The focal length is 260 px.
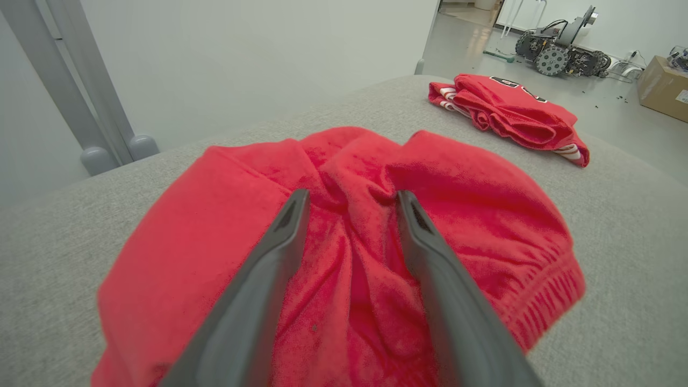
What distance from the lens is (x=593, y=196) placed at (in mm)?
252

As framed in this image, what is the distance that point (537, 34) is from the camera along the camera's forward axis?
2.20m

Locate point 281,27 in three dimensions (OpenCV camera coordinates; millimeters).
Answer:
(-128, -328, 540)

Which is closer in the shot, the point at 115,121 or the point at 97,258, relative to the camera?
the point at 97,258

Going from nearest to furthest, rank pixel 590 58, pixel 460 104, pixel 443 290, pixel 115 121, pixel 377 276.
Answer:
pixel 443 290 < pixel 377 276 < pixel 460 104 < pixel 115 121 < pixel 590 58

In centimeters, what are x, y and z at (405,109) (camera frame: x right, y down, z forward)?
(8.5, -10.3, 35.6)

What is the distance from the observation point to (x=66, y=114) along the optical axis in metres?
0.38

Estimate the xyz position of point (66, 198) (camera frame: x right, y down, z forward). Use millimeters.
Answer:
(-206, 10, 185)

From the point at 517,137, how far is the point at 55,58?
0.62 m

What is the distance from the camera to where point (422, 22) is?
0.87 meters

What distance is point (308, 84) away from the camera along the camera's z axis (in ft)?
2.20

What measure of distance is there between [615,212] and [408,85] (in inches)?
12.55

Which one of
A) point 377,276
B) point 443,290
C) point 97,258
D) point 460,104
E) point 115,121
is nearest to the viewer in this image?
point 443,290

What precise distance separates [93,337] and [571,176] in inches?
15.92

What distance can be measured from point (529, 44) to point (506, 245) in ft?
9.94

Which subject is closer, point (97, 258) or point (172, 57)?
point (97, 258)

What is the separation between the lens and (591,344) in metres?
0.14

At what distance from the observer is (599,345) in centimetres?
14.3

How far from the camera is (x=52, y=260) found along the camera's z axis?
14.3 centimetres

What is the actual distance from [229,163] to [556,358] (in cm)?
19.9

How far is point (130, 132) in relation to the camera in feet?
1.48

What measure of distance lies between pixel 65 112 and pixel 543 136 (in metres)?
0.66

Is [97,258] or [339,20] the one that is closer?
[97,258]
